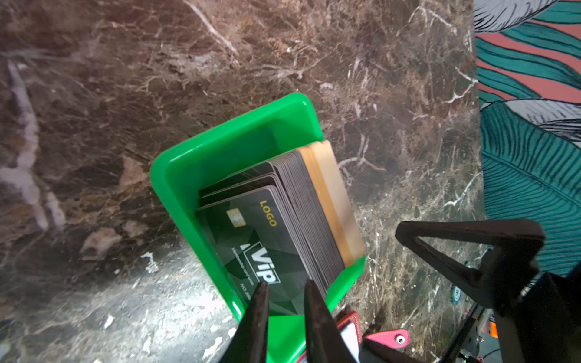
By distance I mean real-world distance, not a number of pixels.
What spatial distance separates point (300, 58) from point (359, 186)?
0.429 ft

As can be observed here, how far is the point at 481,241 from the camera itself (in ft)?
0.446

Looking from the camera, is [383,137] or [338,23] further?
[383,137]

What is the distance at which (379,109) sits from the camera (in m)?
0.234

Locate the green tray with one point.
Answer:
(175,175)

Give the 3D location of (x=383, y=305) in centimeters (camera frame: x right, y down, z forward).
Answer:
(11.9, 14.5, 24.3)

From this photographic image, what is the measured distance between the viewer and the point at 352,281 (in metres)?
0.149

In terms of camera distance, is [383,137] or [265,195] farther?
[383,137]

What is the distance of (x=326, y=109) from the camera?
0.190 m

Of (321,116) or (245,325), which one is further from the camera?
(321,116)

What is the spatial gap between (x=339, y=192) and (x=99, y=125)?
13.9 centimetres

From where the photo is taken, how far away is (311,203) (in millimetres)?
122

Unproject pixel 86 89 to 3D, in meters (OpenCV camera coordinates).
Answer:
(-0.099, -0.040, 0.102)

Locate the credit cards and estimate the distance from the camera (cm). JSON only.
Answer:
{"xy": [267, 245], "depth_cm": 11.9}

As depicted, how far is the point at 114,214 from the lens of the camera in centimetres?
10.8

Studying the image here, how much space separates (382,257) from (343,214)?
14.4 centimetres

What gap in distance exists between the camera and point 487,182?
1.627 feet

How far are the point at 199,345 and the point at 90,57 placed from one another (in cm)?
16.7

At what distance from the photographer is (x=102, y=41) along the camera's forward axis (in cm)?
10.5
